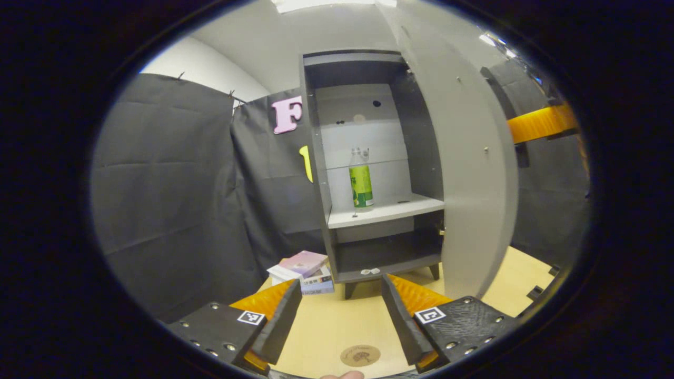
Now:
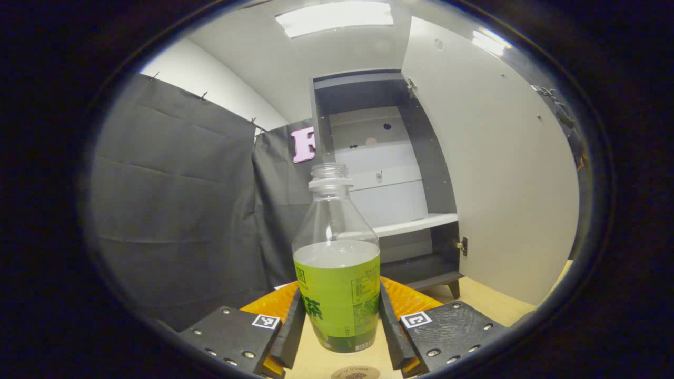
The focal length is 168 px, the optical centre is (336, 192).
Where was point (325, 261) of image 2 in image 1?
moved
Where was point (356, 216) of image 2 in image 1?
moved
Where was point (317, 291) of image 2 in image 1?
moved
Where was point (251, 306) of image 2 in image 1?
on the gripper
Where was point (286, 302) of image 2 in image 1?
on the gripper
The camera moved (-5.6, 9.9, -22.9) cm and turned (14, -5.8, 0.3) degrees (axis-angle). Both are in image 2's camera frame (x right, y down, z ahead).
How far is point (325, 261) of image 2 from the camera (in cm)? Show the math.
Match in image 1: it moved, so can't triangulate
Depth: about 9.0 cm
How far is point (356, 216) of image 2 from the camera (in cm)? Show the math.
Match in image 1: it moved, so can't triangulate
Depth: about 11.3 cm
